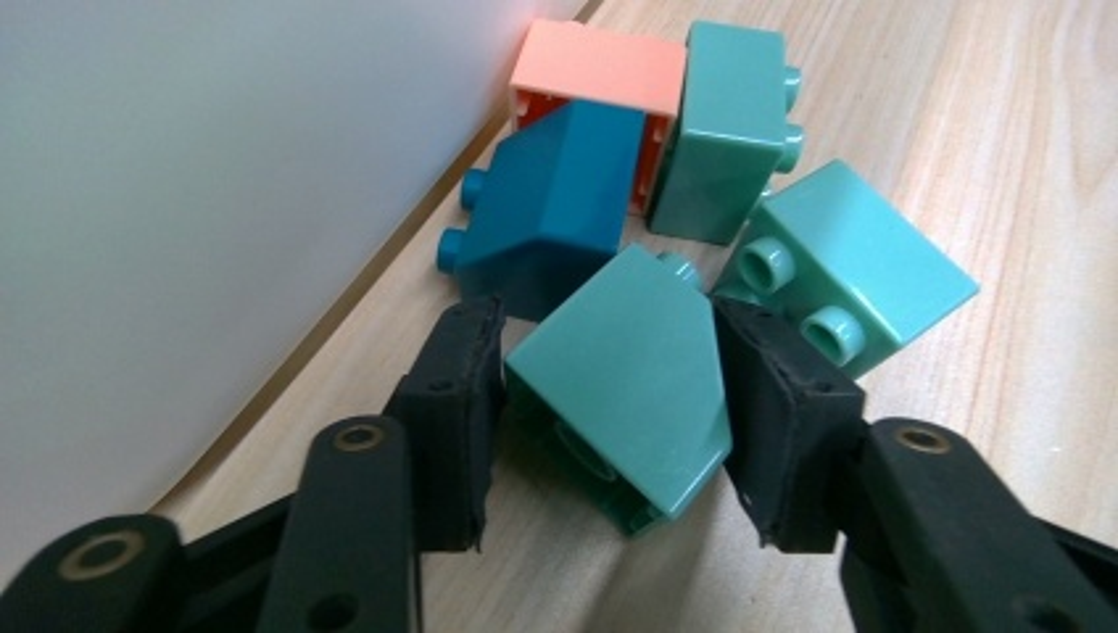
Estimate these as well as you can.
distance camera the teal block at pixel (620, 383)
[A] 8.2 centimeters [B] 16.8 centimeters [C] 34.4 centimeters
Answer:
A
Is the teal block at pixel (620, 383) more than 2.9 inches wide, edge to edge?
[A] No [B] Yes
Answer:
A
